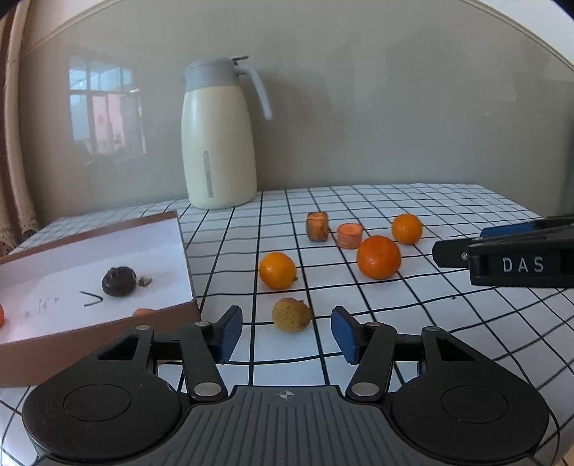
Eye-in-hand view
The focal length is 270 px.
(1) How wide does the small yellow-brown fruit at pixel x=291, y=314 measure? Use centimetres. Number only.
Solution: 2.8
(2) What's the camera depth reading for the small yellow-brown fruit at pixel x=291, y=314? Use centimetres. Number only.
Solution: 18.1
